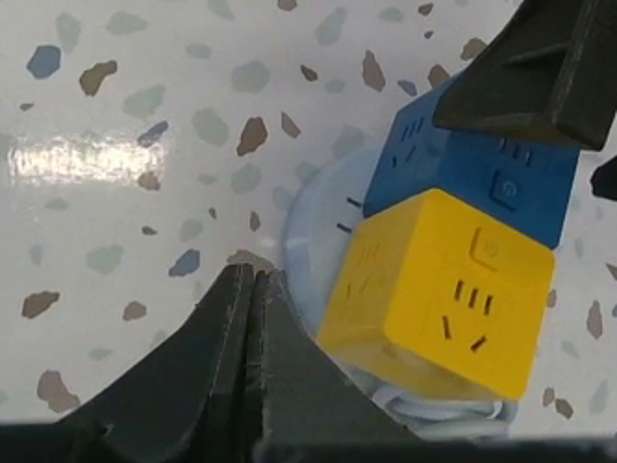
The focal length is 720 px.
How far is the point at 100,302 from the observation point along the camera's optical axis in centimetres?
29.8

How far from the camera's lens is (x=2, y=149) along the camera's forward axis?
28.4cm

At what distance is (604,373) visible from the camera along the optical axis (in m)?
0.41

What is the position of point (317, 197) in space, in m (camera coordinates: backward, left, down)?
(-0.339, -0.004, -0.016)

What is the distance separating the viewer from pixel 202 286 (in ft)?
1.04

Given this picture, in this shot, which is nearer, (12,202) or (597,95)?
(597,95)

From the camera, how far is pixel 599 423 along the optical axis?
409 mm

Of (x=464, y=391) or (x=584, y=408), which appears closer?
(x=464, y=391)

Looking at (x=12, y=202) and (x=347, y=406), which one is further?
(x=12, y=202)

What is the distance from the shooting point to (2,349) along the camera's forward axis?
28.2 cm

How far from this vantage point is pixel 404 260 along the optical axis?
0.25 m

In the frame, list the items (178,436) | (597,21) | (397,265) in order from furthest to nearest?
(397,265)
(597,21)
(178,436)

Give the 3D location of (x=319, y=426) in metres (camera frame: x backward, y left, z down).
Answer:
(-0.075, -0.001, 0.020)

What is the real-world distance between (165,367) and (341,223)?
249mm

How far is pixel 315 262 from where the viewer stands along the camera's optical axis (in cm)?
33.3

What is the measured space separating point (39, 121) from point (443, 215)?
0.17 meters

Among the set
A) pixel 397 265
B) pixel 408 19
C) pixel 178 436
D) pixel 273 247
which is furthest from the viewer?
pixel 408 19

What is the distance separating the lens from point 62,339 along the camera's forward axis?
29.1cm

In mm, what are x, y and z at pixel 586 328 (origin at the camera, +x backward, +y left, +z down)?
(-408, -154, 53)

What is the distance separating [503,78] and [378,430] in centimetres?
18.3

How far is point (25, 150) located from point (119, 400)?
231 mm

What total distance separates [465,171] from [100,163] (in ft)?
0.49

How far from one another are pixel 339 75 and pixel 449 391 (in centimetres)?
16.1
